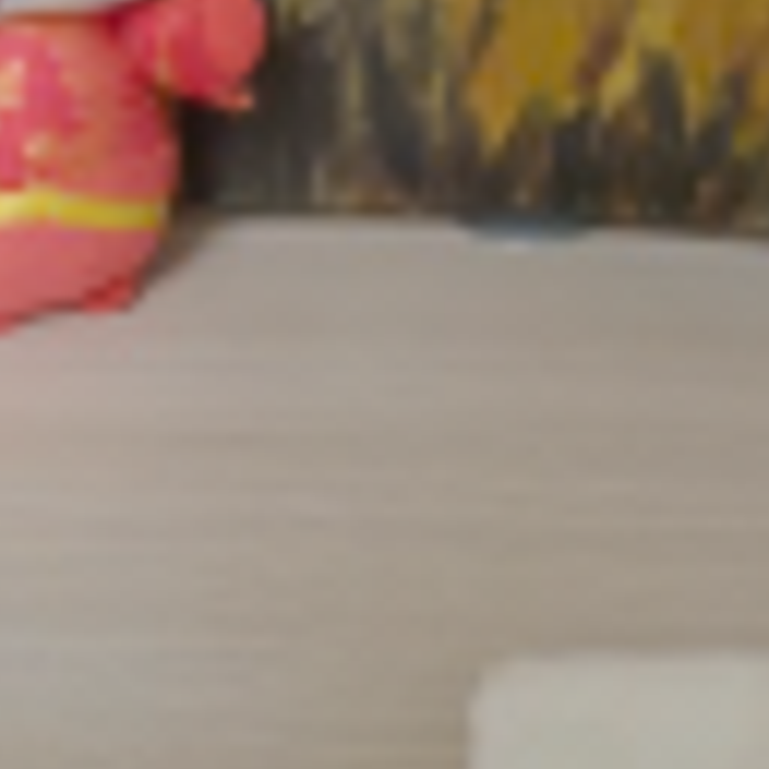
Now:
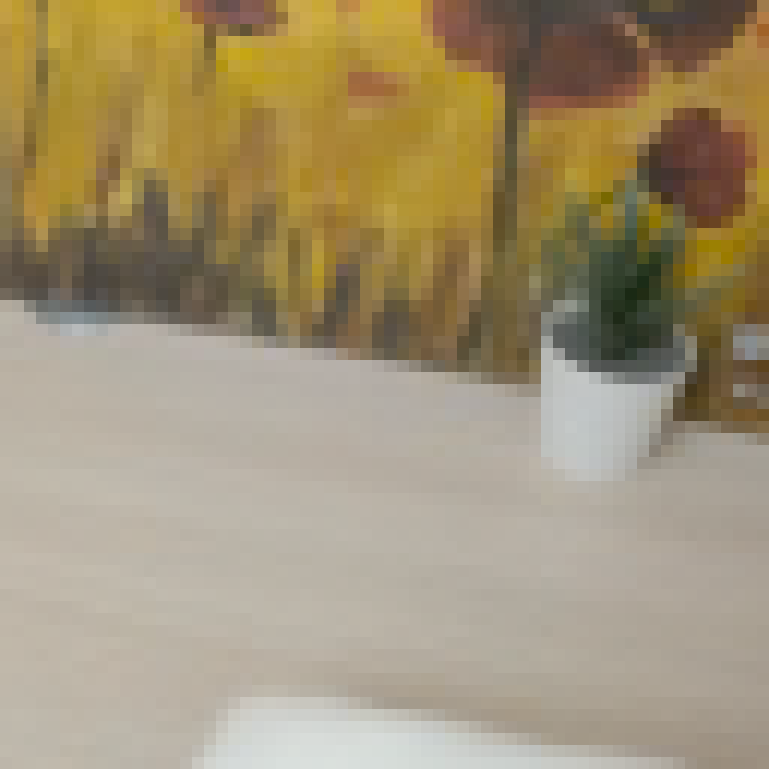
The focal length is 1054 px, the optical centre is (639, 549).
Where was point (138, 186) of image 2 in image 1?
[641, 67]
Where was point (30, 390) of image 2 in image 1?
[541, 310]
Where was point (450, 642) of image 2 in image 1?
out of view
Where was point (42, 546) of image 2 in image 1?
[700, 476]
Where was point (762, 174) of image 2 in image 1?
out of view
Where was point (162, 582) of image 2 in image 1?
out of view
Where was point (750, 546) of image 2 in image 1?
out of view
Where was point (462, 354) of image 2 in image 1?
out of view
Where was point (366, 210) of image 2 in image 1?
out of view
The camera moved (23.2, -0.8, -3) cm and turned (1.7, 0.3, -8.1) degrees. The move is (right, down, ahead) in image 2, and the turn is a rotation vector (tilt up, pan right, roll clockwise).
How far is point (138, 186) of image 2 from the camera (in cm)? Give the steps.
Match in image 1: (641, 67)
Lens distortion: too large to triangulate
Estimated depth ≈ 38.8 cm
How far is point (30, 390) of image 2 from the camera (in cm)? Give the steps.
Match in image 1: (541, 310)
Lens distortion: too large to triangulate
Estimated depth ≈ 38.6 cm
